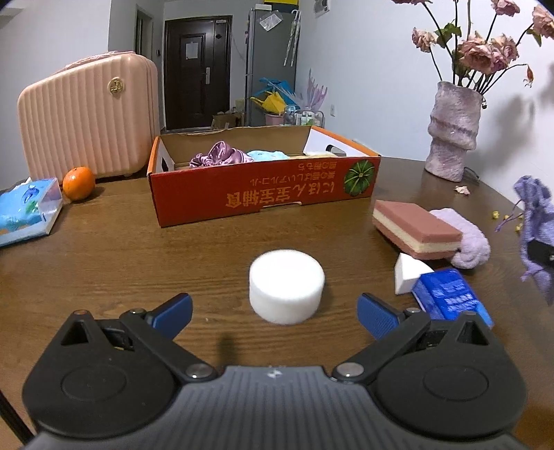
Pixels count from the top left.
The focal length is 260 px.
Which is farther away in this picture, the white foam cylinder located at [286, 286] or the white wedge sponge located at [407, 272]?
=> The white wedge sponge, by depth.
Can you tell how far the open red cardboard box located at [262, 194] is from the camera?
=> Somewhere near 0.323 metres.
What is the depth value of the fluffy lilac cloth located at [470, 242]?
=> About 0.231 metres.
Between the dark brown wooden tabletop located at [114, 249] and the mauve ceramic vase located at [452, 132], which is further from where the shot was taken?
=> The mauve ceramic vase is more distant.
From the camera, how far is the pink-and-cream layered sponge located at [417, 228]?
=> I'd say 0.235 metres.
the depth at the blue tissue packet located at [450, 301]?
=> Around 0.180 metres.
